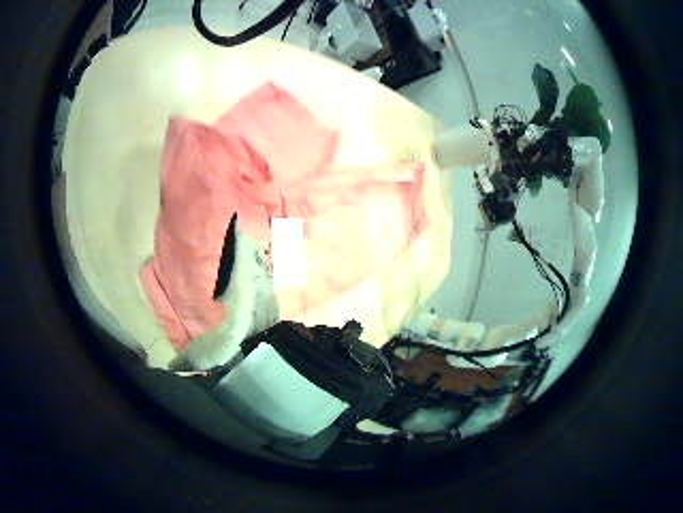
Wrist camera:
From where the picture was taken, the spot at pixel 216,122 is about 15.6 cm away.
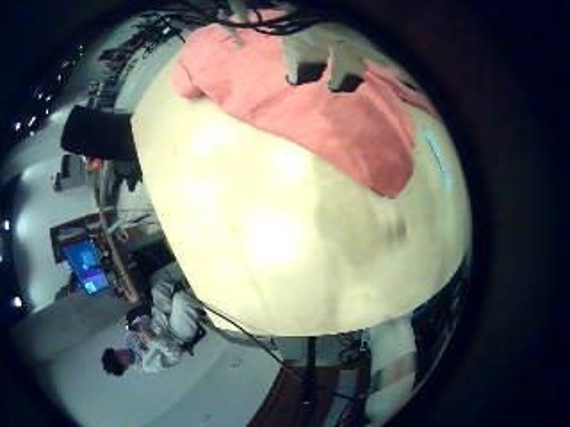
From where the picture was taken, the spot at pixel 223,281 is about 25.7 cm away.
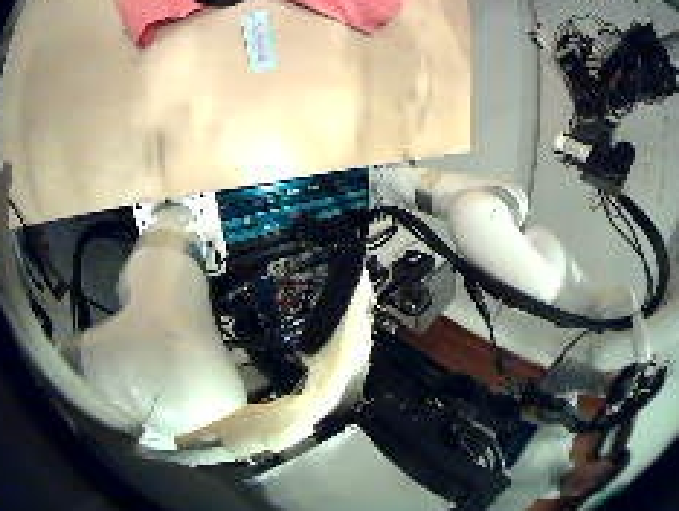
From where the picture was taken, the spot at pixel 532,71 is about 49.0 cm away.
